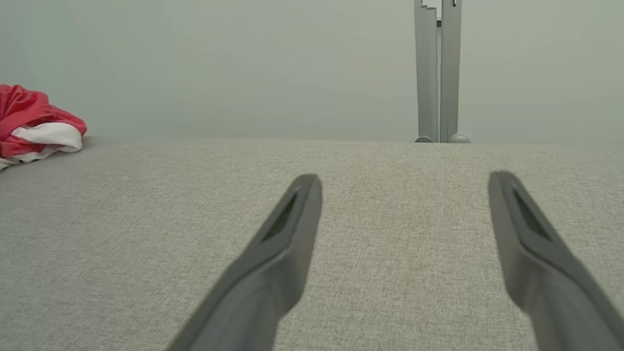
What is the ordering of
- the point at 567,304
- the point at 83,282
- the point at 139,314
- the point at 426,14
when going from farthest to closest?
the point at 426,14 → the point at 83,282 → the point at 139,314 → the point at 567,304

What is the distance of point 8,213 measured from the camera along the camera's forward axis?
0.438m

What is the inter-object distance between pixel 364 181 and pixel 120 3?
67.7 cm

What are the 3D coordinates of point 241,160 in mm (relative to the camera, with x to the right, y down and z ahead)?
(-73, -16, 473)

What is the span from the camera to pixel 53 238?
0.386m

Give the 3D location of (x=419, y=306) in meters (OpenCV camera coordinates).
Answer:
(0.066, 0.081, 0.255)

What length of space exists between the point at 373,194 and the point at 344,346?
0.502ft

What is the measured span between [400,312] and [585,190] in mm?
210

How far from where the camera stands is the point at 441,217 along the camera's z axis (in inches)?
12.79

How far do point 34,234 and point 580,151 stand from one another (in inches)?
20.32

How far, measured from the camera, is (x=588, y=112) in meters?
0.639

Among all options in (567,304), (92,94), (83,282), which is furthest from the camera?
(92,94)

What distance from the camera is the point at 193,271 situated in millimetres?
317

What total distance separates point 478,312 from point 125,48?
847 mm

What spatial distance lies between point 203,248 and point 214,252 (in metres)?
0.011

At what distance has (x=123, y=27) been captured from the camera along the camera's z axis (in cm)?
85.4

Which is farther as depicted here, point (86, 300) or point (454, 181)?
point (454, 181)

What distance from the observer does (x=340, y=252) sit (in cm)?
30.8

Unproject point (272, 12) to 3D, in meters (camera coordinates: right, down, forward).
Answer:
(-0.066, -0.282, 0.738)

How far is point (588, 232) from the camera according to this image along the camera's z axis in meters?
0.286

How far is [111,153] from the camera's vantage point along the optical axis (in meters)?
0.546

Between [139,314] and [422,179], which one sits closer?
[139,314]

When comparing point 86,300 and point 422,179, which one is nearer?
point 86,300
